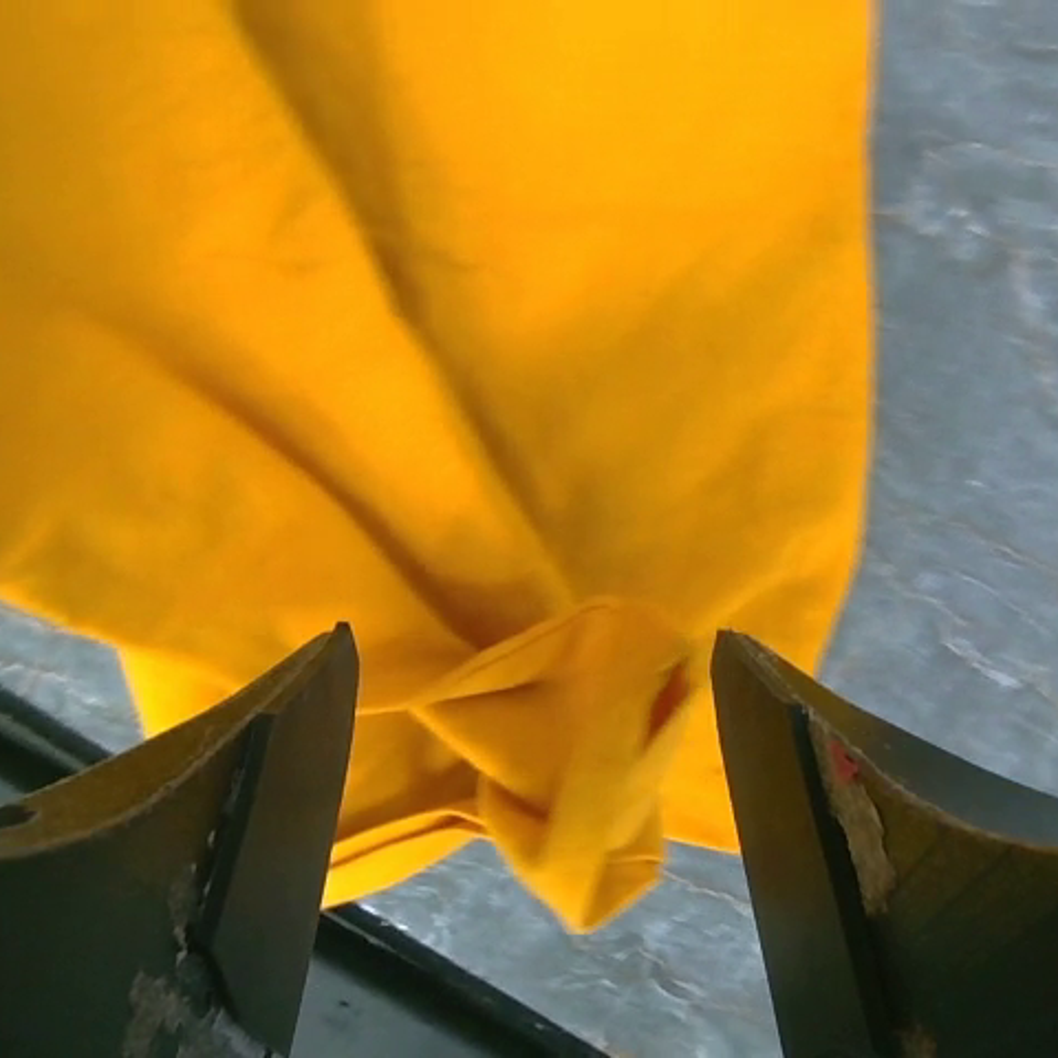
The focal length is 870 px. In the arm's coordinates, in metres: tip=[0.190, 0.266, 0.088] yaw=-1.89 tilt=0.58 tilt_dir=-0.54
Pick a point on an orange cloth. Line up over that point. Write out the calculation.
Orange cloth: pixel (433, 325)
Going straight down, the gripper lands at: (498, 540)
Error right in the image ≈ -0.013 m
Error up in the image ≈ 0.051 m
Image right, in the arm's axes = (cos(yaw), sin(yaw)) = (cos(-1.89), sin(-1.89)) = (-0.314, -0.949)
Image up, in the arm's axes = (-sin(yaw), cos(yaw)) = (0.949, -0.314)
Move = error right × image right + error up × image up = -0.013 × (-0.314, -0.949) + 0.051 × (0.949, -0.314) = (0.052, -0.004) m
Goal = tip + move = (0.190, 0.266) + (0.052, -0.004) = (0.242, 0.262) m
Distance to move = √(0.052² + (-0.004)²) = 0.052 m
Lined up to begin with (within 0.02 m)? 0.052 ≥ 0.02, so no
